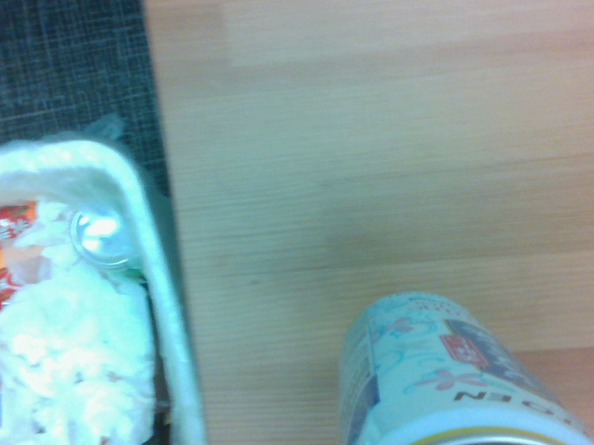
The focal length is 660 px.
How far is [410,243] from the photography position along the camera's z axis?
0.300 metres

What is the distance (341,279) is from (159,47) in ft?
0.444

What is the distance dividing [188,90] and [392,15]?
9.8cm

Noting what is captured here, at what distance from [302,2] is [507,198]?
0.127 m

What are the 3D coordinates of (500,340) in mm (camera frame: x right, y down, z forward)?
(91, 53, 299)

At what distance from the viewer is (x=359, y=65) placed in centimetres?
30.0

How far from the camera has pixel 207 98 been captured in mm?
303

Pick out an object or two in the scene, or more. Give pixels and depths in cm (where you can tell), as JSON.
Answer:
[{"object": "can", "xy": [443, 402]}, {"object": "bench", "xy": [387, 131], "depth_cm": 30.0}]

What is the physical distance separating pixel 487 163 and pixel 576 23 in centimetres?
7.2

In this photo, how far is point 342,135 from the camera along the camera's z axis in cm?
30.1

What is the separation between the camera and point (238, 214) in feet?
0.990

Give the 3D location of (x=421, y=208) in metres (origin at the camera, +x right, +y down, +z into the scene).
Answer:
(0.056, -0.006, 0.300)

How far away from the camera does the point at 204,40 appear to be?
303 mm

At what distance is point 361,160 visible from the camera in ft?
0.985

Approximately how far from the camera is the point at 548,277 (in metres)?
0.299
